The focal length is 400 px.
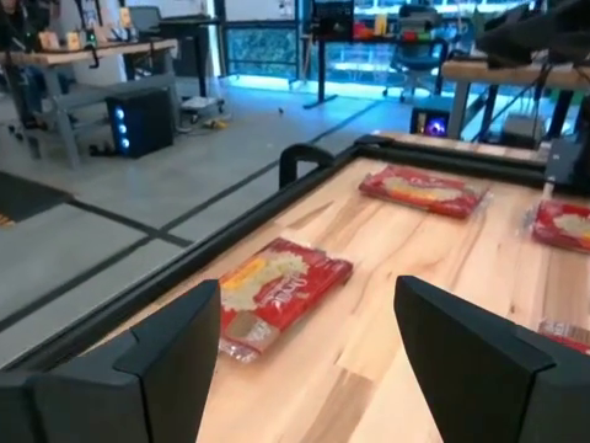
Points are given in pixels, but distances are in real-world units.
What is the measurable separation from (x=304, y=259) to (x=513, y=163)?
0.46 meters

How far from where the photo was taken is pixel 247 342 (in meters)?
0.33

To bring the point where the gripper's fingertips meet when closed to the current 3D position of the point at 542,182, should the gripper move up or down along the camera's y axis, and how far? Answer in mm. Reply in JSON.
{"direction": "up", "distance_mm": 80}

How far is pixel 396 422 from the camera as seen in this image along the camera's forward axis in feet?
0.94

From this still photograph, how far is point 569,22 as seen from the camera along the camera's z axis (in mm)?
378

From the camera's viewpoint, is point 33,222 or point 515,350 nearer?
point 515,350

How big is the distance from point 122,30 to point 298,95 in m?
2.45

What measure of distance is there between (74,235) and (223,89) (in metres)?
3.56

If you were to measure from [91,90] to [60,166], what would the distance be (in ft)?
2.13

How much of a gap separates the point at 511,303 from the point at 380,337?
0.477 feet

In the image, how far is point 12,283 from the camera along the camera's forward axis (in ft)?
5.71

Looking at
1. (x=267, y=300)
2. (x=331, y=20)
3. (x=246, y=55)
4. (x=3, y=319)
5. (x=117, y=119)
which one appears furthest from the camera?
(x=246, y=55)

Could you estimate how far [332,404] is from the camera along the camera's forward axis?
29.9 centimetres

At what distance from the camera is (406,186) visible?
61.7cm

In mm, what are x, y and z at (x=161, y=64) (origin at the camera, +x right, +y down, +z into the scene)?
(-1196, -1401, 3491)

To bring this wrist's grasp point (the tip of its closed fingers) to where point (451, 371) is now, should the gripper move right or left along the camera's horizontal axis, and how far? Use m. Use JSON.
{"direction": "right", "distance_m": 0.028}

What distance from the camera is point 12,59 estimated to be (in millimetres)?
2776

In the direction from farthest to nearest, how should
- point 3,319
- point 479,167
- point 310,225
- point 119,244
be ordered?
point 119,244
point 3,319
point 479,167
point 310,225

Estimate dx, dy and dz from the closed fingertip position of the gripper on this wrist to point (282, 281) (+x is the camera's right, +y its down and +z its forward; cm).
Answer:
(-1.7, 4.1, 29.9)

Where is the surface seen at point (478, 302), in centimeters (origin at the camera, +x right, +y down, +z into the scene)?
(18.1, 8.0, 40.4)

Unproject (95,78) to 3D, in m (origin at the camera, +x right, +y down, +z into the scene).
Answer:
(-1.718, -1.230, 3.308)

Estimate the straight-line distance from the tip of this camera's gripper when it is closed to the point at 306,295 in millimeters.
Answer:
281

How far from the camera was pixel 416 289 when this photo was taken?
0.10 meters

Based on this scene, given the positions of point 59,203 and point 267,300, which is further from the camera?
point 59,203

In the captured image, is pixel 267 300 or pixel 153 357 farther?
pixel 267 300

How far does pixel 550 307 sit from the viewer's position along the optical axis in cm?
39.8

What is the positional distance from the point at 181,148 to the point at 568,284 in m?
3.33
